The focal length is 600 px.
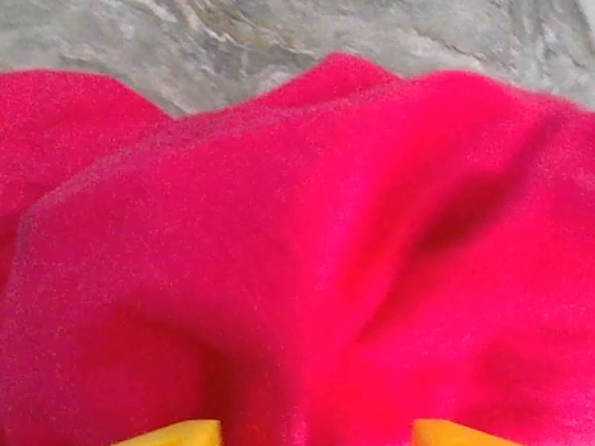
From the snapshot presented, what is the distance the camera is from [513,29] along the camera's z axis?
1.188 ft

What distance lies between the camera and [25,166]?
0.666 feet

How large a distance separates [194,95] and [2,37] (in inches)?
2.86

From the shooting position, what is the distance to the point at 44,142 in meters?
0.207

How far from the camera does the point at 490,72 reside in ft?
1.129

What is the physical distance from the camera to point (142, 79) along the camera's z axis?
0.238m

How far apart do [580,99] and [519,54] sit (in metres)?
0.058

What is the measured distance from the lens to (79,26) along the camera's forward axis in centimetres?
22.9

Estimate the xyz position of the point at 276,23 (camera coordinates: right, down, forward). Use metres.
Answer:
(-0.010, -0.091, 0.275)

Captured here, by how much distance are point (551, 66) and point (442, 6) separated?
93 millimetres

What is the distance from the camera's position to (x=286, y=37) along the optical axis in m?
0.276

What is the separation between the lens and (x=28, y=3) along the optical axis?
0.724 feet

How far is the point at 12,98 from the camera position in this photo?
20.6 centimetres

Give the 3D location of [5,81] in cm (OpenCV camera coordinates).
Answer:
(-10.0, -4.9, 20.6)

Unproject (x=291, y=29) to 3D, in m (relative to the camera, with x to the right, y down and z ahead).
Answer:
(-0.003, -0.090, 0.279)
